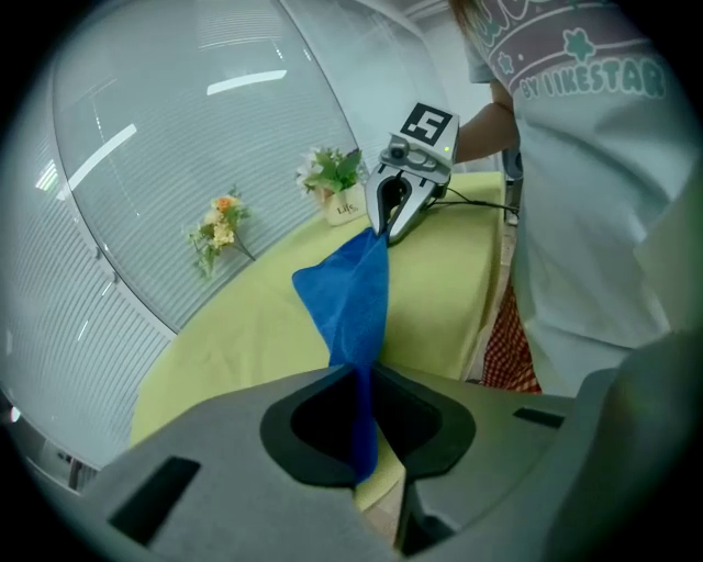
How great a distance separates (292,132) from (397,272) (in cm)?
68.0

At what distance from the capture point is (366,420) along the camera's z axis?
94 mm

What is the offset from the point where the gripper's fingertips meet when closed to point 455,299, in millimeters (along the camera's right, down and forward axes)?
(84, -36, 28)

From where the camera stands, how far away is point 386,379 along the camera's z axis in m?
0.084

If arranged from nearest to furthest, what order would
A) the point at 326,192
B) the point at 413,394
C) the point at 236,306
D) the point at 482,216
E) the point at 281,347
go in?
the point at 413,394, the point at 281,347, the point at 482,216, the point at 236,306, the point at 326,192

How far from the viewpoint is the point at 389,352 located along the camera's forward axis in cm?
12.6

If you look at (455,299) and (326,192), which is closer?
(455,299)

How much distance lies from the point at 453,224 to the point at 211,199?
62.9 cm

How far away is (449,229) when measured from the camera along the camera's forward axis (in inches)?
8.60

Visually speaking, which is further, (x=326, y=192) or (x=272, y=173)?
(x=272, y=173)

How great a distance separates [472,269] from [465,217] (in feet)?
0.411

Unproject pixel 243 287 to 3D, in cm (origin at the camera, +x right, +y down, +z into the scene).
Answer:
(-28.0, 1.7, 36.7)

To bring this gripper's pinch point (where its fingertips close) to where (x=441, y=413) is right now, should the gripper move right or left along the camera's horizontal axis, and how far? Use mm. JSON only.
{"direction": "right", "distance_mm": 24}

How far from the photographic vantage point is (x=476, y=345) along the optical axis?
0.373ft

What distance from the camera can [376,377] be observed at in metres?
0.094

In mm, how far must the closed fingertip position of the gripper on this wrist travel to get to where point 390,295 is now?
79

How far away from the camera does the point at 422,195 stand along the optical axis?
0.644ft

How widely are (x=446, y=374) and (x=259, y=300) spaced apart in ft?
0.995

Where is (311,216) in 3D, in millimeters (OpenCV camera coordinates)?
(-174, -251, 617)

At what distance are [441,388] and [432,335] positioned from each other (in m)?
0.060

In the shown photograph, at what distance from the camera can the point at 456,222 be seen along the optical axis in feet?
0.742

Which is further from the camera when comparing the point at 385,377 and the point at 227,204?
the point at 227,204

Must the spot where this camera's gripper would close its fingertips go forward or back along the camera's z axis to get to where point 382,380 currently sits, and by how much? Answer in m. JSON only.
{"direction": "back", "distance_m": 0.023}

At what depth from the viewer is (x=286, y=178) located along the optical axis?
518 millimetres

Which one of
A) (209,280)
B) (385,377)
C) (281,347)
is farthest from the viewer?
(209,280)

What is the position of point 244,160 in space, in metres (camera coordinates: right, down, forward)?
(-0.362, -0.391, 0.410)
